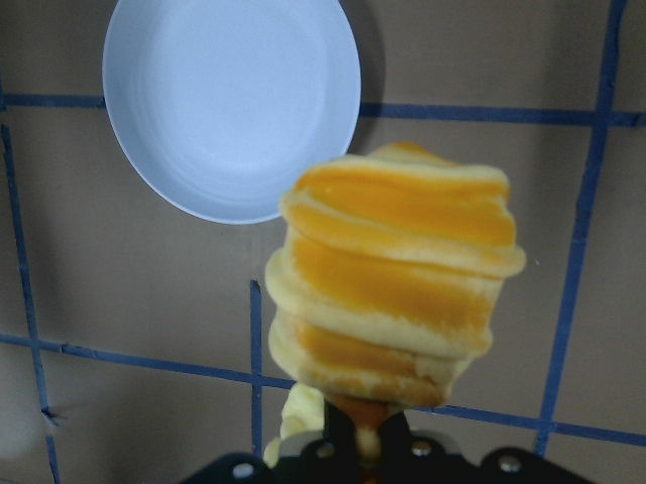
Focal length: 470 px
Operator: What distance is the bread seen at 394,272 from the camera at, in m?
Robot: 0.108m
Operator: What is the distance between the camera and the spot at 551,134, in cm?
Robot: 30.5cm
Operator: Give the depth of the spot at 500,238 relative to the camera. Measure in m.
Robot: 0.111m
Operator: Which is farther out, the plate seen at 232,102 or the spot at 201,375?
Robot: the spot at 201,375
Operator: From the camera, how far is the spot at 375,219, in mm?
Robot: 108mm
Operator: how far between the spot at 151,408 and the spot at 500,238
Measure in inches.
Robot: 16.5in
